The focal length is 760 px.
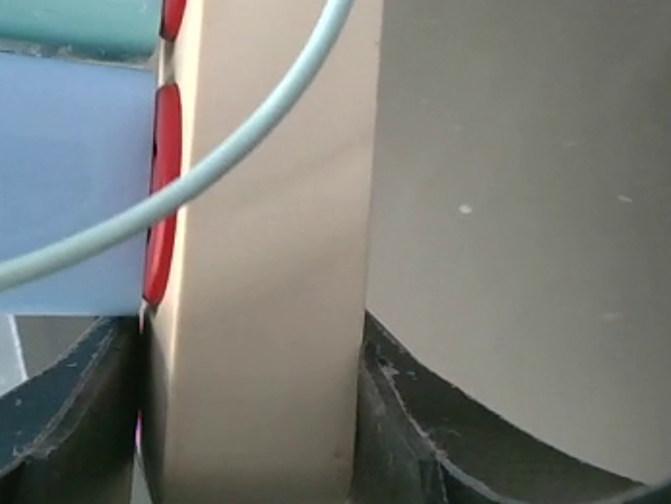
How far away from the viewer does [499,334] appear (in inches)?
7.92

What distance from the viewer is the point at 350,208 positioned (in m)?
0.111

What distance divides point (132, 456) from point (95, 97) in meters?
0.056

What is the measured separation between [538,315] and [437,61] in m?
0.076

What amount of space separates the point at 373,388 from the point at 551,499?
1.60 inches

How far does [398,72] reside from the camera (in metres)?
0.228

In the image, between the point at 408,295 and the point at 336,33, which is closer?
the point at 336,33

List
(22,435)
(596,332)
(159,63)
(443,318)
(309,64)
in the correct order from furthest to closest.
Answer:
(443,318) > (596,332) > (159,63) > (309,64) > (22,435)

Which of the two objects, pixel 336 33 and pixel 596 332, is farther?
pixel 596 332

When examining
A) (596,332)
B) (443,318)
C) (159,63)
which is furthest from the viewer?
(443,318)

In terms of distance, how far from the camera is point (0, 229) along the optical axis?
4.27 inches

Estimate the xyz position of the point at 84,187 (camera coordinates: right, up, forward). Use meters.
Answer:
(-0.038, 0.010, 0.112)

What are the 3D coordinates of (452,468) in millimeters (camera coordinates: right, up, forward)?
(11, -21, 76)

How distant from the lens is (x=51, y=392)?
0.312ft

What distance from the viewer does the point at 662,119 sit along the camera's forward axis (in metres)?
0.167

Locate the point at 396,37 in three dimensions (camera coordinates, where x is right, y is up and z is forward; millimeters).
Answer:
(18, 64, 227)

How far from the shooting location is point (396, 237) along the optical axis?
230 millimetres

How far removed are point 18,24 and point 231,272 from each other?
5.0 centimetres

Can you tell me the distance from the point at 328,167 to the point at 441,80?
11.4 cm

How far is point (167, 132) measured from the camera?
0.364ft

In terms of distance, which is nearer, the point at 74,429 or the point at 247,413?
the point at 74,429

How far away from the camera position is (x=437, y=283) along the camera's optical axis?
218mm

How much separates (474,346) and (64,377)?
130 mm
